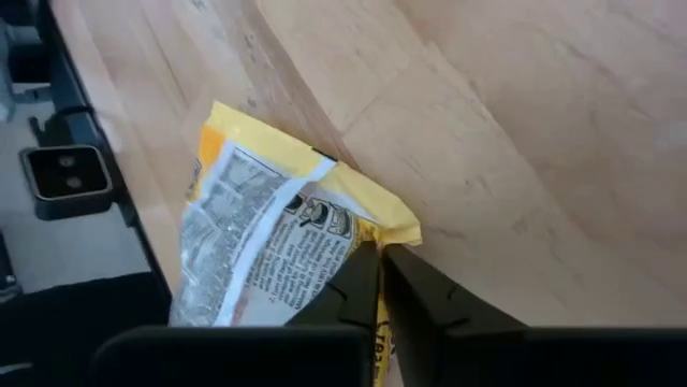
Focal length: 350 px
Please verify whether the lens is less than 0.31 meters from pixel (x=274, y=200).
Yes.
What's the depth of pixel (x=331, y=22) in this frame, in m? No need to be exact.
Roughly 0.13 meters.
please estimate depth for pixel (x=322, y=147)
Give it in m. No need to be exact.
Roughly 0.14 meters.
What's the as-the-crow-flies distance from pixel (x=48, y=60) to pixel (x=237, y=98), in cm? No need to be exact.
Roughly 27 centimeters.
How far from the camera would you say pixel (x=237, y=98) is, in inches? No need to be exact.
Roughly 7 inches.
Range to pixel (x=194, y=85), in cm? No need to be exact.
Roughly 19 centimeters.
